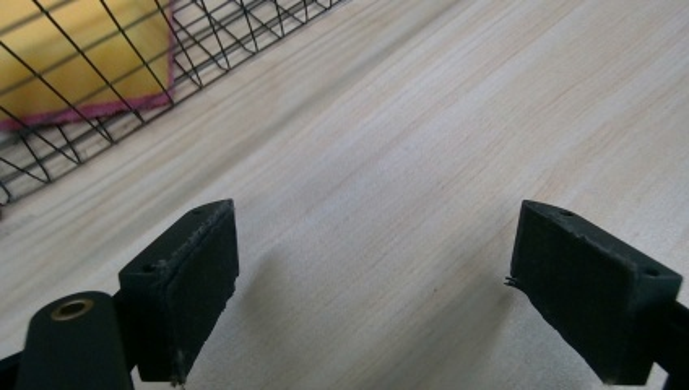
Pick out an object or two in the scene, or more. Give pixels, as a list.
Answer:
- sponge (73, 56)

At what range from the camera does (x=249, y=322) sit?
0.11 m

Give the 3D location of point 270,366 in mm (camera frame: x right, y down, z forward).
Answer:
(-22, 50, 103)

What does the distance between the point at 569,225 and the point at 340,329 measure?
0.07 m

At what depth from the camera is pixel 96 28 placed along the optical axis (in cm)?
15.3

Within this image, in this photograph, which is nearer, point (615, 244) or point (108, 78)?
point (615, 244)

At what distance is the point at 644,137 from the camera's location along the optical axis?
5.03 inches

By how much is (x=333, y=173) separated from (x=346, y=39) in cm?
6.6

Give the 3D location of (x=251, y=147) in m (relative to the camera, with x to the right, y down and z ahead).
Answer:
(-0.035, -0.018, 0.133)

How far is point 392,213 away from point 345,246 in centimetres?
2.0

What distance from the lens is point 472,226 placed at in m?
0.12

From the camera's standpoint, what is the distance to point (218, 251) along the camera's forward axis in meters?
0.08

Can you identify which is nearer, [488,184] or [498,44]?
[488,184]

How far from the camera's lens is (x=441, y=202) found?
121mm

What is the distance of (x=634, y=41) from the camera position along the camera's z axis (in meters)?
0.15

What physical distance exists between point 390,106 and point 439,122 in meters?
0.02

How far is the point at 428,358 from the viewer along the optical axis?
0.334 feet

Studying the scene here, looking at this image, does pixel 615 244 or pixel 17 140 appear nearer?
pixel 615 244
